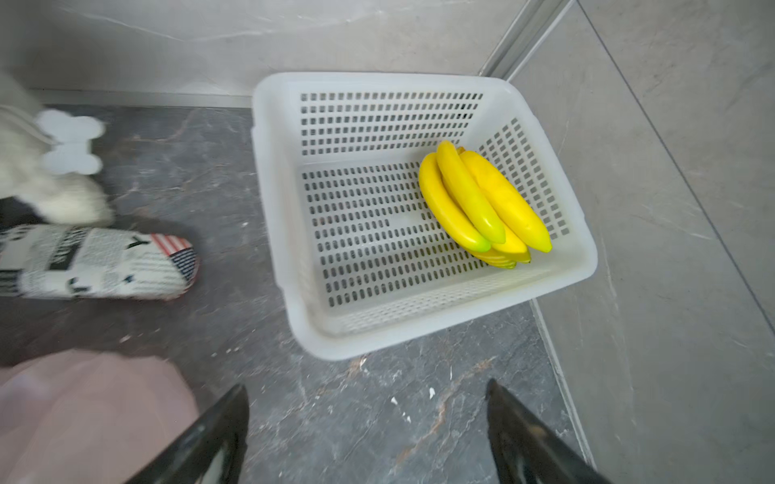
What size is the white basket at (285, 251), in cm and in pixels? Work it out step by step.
True span: about 26.8 cm
Opposite edges: (377, 73), (455, 325)
Span in pixels = sqrt((455 - 377)^2 + (325 - 73)^2) = 264 px
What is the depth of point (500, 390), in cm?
8.6
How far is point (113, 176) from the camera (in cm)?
29.5
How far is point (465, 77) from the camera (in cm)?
35.8
